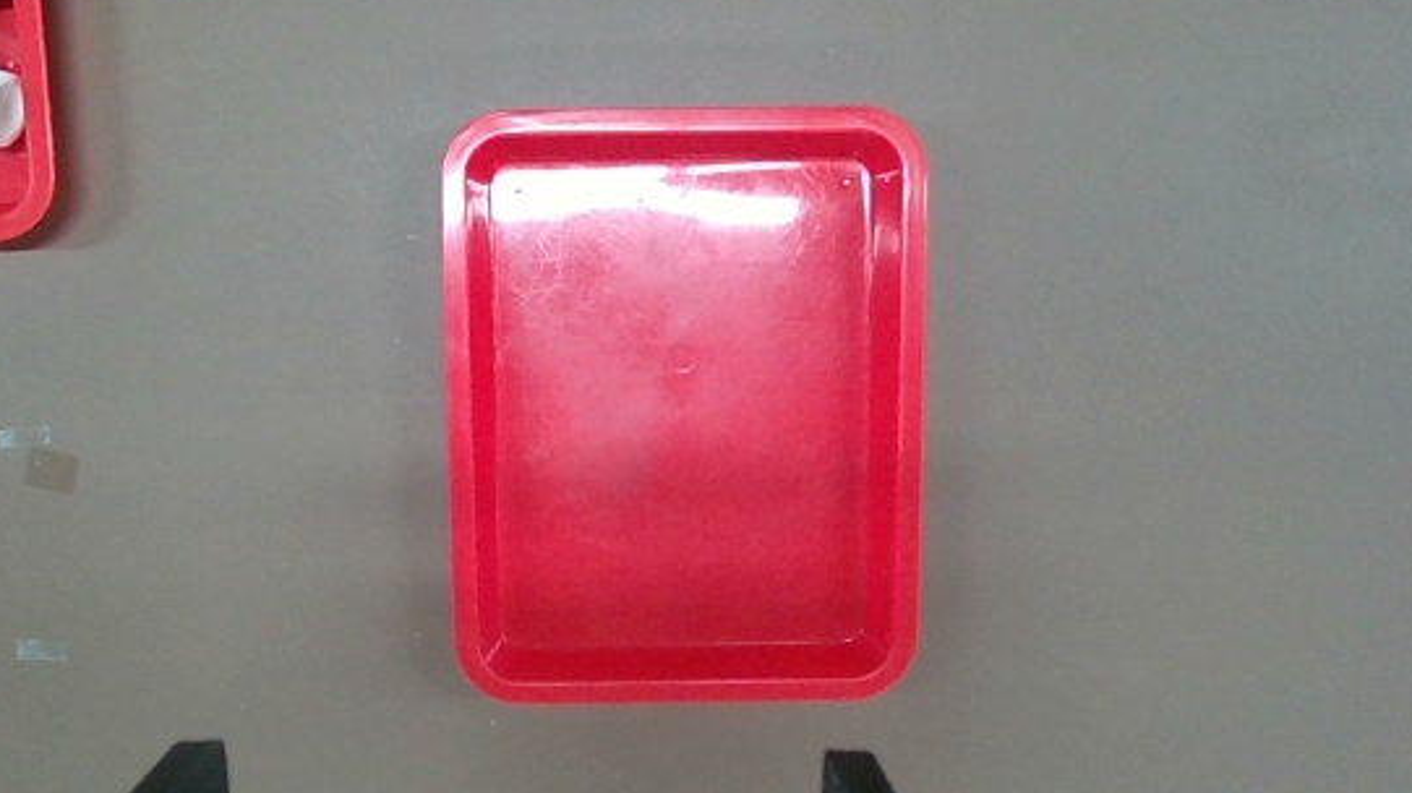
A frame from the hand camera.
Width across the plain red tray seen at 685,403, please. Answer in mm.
About 262 mm, judging by the image.
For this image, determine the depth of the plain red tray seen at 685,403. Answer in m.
Roughly 0.59 m.
